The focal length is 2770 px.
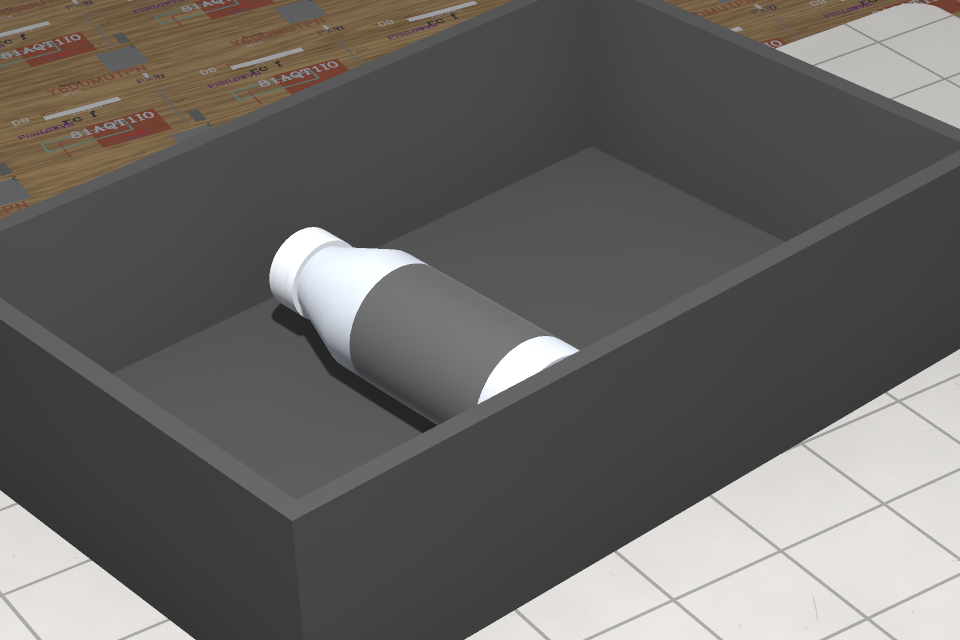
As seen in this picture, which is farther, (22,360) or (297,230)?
(297,230)

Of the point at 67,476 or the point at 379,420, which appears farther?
the point at 379,420

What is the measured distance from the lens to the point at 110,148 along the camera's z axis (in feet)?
8.601

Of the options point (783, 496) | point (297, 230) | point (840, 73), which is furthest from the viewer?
point (840, 73)

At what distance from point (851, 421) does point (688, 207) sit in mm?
148

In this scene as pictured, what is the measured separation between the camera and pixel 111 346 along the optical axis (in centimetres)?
95.9

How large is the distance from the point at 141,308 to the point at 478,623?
0.195 m

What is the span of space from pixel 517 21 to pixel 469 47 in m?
0.024

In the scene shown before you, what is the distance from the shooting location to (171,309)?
97.1 centimetres

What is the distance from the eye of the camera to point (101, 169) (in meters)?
2.588

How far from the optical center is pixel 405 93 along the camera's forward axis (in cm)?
100.7

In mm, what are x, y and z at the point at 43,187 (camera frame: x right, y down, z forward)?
(-404, -122, 2563)

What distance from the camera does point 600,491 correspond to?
2.802 feet

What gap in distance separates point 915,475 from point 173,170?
0.270 meters

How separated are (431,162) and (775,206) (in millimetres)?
128

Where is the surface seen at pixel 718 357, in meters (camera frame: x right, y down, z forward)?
(0.075, 0.012, 0.868)

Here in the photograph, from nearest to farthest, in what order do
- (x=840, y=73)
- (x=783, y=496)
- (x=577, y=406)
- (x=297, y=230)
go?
(x=577, y=406) < (x=783, y=496) < (x=297, y=230) < (x=840, y=73)

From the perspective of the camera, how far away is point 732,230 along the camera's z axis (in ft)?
3.374

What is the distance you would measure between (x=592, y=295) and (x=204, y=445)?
0.768 feet

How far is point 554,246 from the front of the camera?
3.360ft

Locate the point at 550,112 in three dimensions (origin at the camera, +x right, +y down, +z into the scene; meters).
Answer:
(0.027, -0.080, 1.064)

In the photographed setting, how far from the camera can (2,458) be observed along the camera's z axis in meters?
0.901
